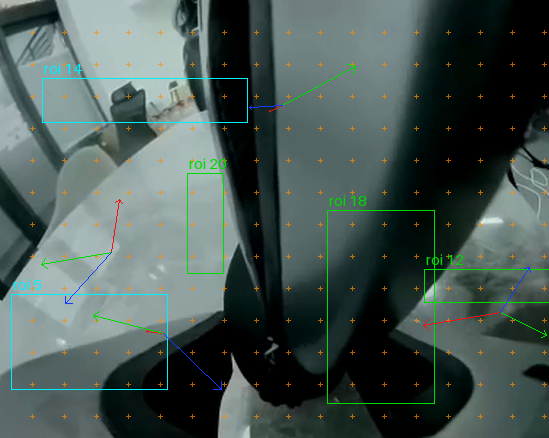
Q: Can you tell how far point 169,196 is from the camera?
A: 28.0 centimetres
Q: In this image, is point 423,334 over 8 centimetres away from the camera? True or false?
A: true
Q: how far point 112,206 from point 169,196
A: 12.8 centimetres
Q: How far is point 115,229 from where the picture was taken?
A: 25.7 centimetres
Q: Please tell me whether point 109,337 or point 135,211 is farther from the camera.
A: point 135,211
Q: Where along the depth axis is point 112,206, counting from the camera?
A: 31.5 centimetres
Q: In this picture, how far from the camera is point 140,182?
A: 35.3 centimetres
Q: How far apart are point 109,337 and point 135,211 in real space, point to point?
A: 18.1 centimetres
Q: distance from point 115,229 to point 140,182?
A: 12.7 centimetres
